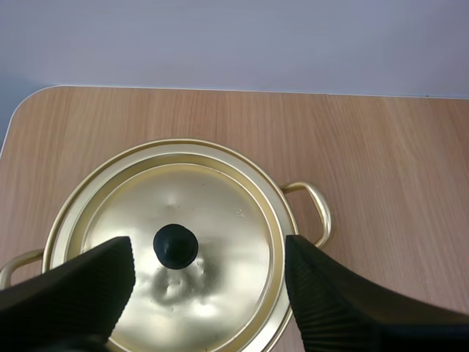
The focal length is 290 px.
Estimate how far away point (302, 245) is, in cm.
10.3
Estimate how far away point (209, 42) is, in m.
0.264
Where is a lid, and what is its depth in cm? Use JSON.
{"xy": [206, 220], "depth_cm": 20.3}
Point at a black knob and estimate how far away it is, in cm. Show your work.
Pixel: (174, 243)
Opposite edges: (165, 226), (185, 266)
Span in the image = sqrt((185 - 165)**2 + (266 - 226)**2) = 45 px
Physical span ~ 2.7 cm
Depth = focal length * physical span / span in the image = 290 * 2.7 / 45 = 17.4 cm
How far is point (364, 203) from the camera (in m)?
0.295
